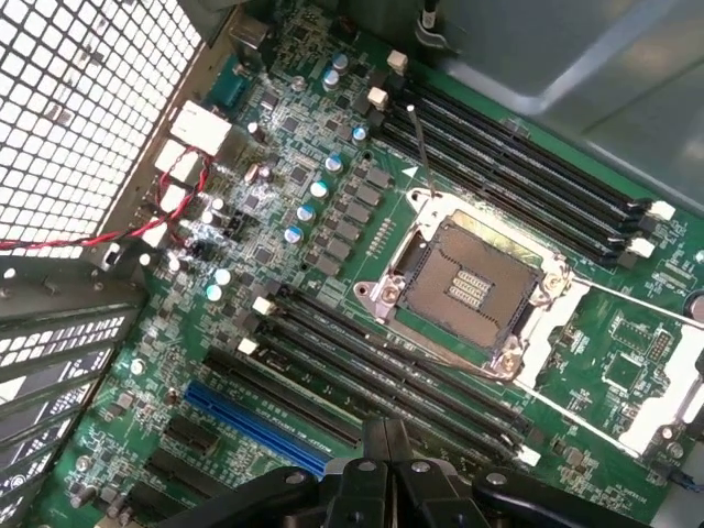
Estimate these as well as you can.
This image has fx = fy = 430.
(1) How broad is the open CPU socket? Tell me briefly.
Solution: Maybe 8.6 centimetres.
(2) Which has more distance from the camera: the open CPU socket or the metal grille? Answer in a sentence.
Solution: It would be the open CPU socket.
